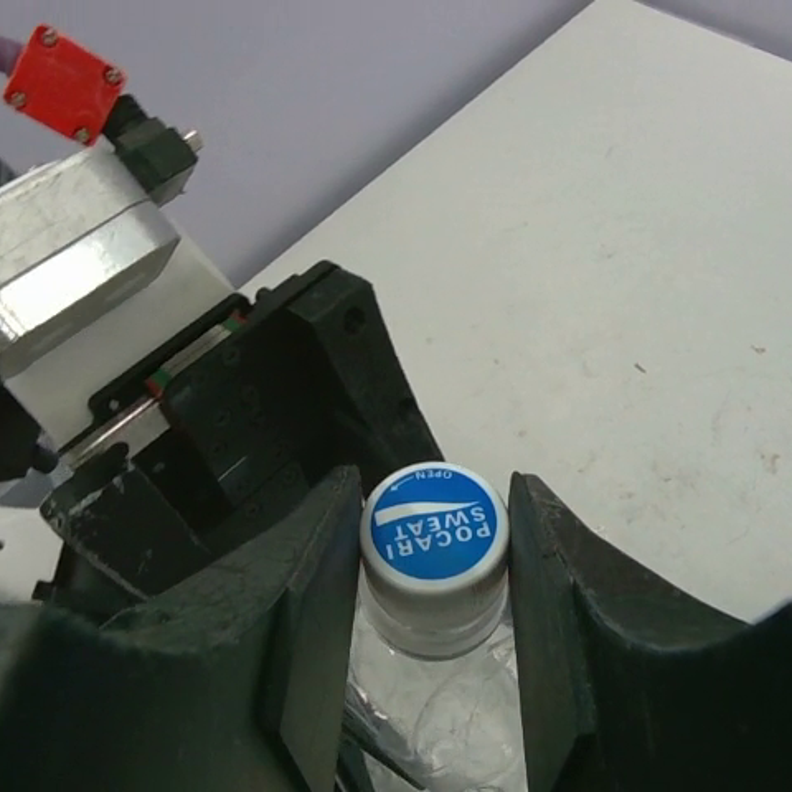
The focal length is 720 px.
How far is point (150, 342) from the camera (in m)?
0.181
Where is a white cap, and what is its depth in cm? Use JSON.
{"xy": [434, 523], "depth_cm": 13.4}
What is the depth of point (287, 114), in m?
0.719
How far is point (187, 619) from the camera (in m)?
0.072
